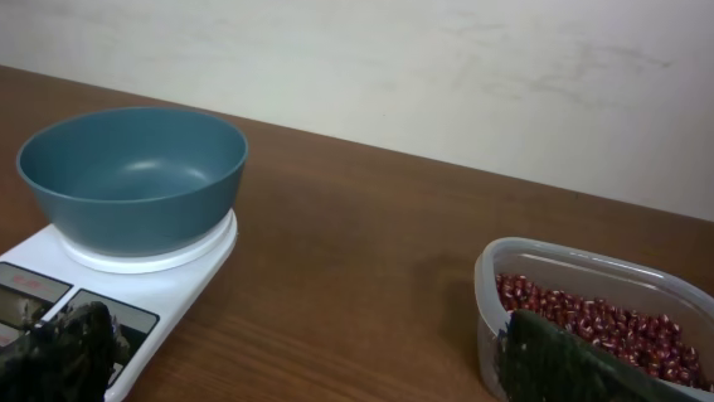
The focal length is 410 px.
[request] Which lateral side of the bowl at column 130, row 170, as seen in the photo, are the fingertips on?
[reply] Right
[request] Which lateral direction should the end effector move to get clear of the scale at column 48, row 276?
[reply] Right
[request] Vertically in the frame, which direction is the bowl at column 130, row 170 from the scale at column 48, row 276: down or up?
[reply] Up
